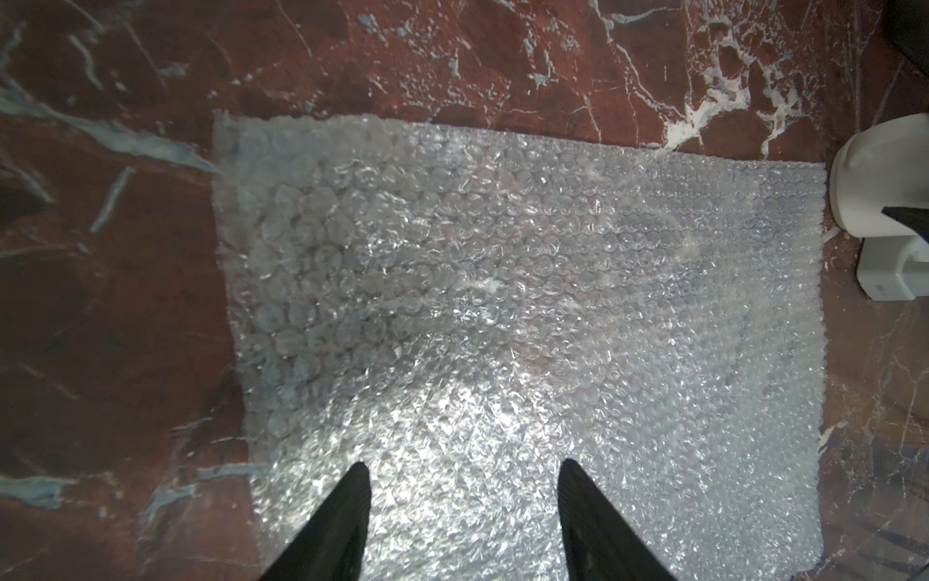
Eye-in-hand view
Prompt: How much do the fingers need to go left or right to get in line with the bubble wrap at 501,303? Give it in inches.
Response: 0.7 inches right, approximately.

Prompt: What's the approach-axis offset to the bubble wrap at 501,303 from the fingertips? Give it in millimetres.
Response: 75 millimetres more.

